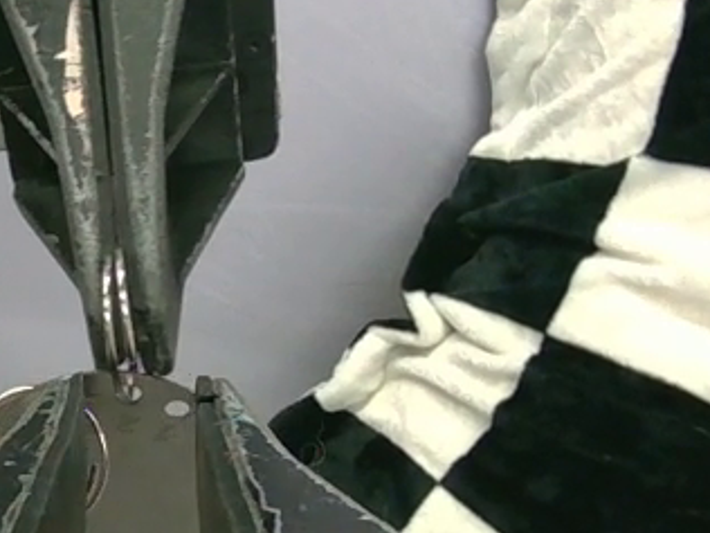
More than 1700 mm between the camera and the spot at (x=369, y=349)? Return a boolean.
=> false
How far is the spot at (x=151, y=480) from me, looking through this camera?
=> approx. 151 mm
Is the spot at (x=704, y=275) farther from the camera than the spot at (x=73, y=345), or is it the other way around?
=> the spot at (x=73, y=345)
